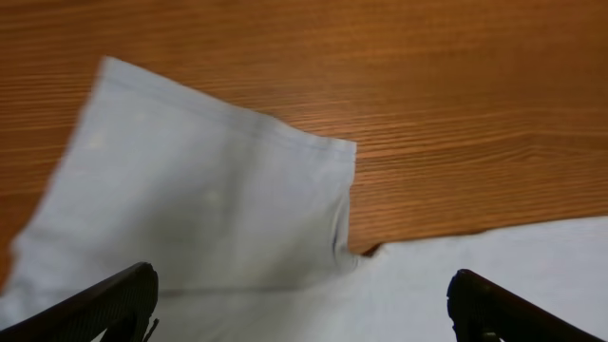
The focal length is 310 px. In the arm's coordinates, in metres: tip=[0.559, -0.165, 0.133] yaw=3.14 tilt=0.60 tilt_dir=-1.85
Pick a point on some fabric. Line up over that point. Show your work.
Fabric: at (199, 190)
Spot straight below the gripper: (269, 237)
Offset right in the picture ~ -0.051 m
Offset up in the picture ~ 0.034 m
Picture right, in the arm's axes = (cos(yaw), sin(yaw)) = (cos(3.14), sin(3.14)) = (-1.000, 0.002)
Picture up, in the arm's axes = (-sin(yaw), cos(yaw)) = (-0.002, -1.000)
Move = offset right * picture right + offset up * picture up = -0.051 * (-1.000, 0.002) + 0.034 * (-0.002, -1.000) = (0.051, -0.034) m
Goal = tip + move = (0.559, -0.165) + (0.051, -0.034) = (0.610, -0.199) m
Length of the move = sqrt(0.051**2 + (-0.034)**2) = 0.061 m
Lined up already (within 0.02 m)? 0.061 >= 0.02, so no
